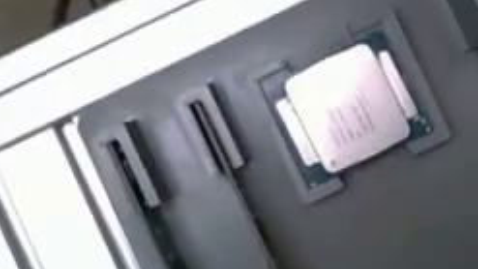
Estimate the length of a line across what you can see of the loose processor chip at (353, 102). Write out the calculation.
Real size ≈ 5.2 cm
Edges: (284, 134), (404, 80)
Apparent size = √((404 - 284)² + (134 - 80)²) = 132 px
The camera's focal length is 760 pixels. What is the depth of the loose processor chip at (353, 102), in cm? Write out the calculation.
Distance from the camera = focal length × real size / apparent size = 760 × 5.2 / 132 = 29.9 cm
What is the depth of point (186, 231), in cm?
31.9
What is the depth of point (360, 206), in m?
0.312
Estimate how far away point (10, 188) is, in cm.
33.2
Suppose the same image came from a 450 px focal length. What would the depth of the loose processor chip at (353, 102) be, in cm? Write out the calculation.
Distance from the camera = focal length × real size / apparent size = 450 × 5.2 / 132 = 17.7 cm
